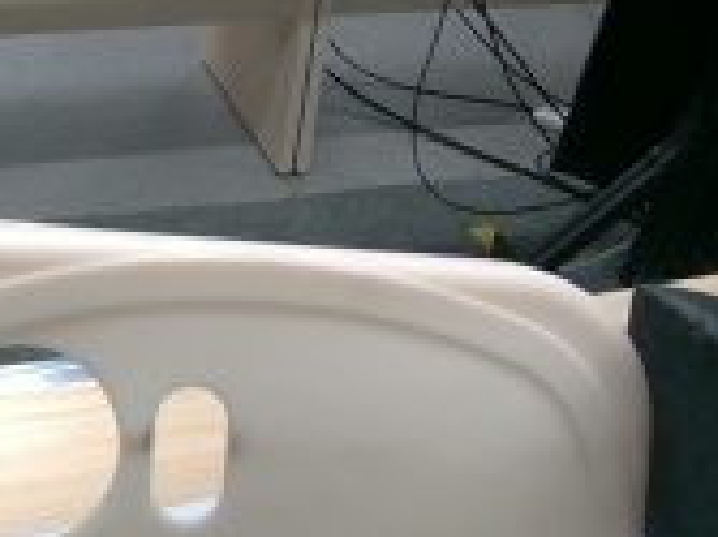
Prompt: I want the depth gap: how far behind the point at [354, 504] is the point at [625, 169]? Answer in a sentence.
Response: It's 1.52m deeper.

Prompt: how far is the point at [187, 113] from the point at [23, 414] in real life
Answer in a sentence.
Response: The distance is about 1.63m.

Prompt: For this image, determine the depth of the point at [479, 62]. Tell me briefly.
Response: Roughly 2.34m.

